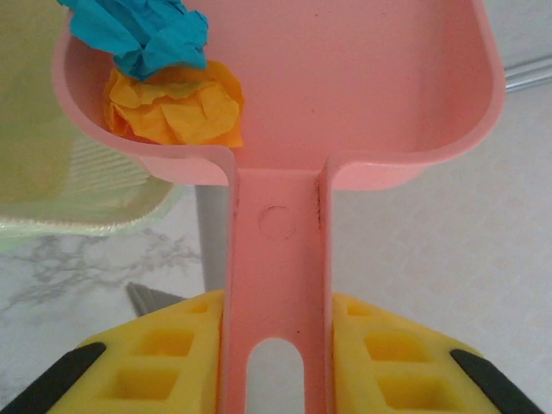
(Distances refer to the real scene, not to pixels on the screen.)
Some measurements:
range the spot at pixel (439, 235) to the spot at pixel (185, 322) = 62.8 cm
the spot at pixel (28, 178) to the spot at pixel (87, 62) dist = 19.7 cm
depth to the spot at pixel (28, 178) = 25.8 cm
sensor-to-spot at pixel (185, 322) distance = 7.5 cm
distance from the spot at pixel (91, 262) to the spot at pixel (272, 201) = 48.0 cm
